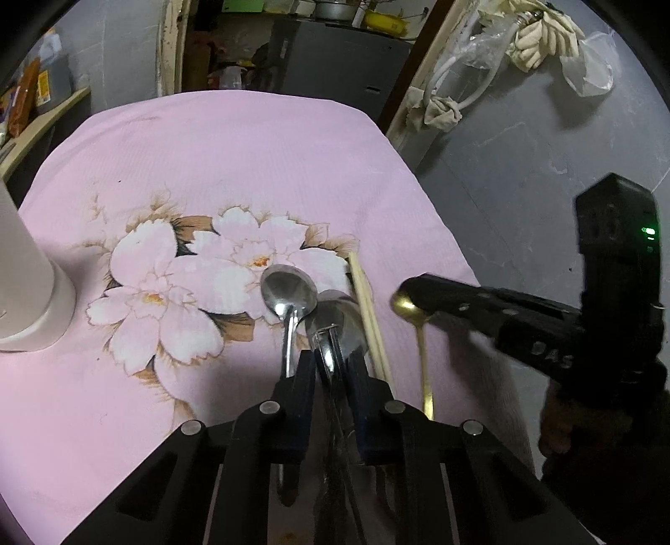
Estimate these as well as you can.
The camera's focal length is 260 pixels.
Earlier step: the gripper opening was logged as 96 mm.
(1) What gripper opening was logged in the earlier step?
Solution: The gripper opening was logged as 96 mm.
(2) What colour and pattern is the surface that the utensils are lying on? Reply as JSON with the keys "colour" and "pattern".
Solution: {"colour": "pink", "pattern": "floral"}
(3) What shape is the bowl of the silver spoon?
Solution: The bowl of the silver spoon is oval.
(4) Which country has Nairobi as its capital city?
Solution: Nairobi is the capital city of Kenya.
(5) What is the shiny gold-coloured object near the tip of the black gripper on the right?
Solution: It is a spoon.
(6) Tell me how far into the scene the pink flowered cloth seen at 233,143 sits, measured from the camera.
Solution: 8 inches.
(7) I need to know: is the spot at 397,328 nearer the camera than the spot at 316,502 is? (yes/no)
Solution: No.
